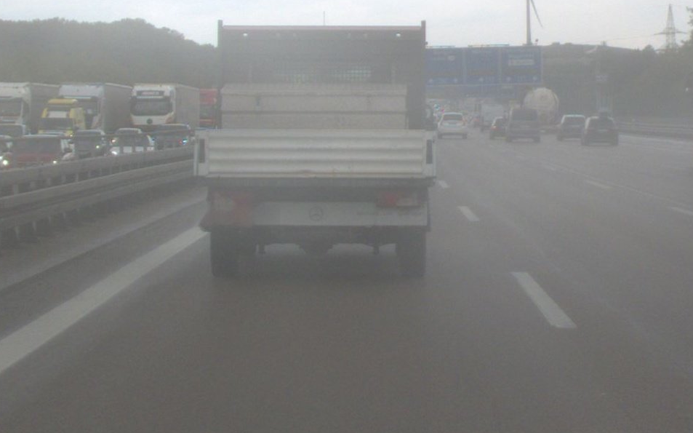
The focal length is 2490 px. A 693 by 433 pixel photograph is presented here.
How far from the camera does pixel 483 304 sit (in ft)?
65.2

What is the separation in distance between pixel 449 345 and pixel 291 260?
3.81m

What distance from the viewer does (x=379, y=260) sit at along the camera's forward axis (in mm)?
20209

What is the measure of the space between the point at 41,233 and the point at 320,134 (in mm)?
7975

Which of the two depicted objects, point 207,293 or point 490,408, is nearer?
point 490,408

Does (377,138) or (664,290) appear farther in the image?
(664,290)

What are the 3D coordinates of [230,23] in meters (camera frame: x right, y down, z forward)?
(-1.05, -1.73, 22.54)

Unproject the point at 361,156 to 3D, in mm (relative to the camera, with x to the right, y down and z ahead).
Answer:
(121, -479, 19899)

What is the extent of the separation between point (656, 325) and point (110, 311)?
13.8 ft

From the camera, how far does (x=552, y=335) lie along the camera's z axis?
681 inches

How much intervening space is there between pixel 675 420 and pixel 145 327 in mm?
5902

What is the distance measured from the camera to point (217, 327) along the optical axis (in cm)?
1767

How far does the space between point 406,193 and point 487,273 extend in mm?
3780

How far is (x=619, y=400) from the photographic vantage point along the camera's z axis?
13168 mm

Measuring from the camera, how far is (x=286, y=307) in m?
19.6

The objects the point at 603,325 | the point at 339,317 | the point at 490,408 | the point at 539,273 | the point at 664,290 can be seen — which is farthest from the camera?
the point at 539,273

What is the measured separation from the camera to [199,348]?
16113 millimetres

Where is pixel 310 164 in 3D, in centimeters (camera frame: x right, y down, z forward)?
(-29, -42, 1992)

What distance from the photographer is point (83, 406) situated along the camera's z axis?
43.0ft

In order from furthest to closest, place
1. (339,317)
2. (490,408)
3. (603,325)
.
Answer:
1. (339,317)
2. (603,325)
3. (490,408)

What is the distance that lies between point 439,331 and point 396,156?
258 centimetres

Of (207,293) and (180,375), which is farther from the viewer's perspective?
(207,293)

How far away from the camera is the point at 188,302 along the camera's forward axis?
792 inches
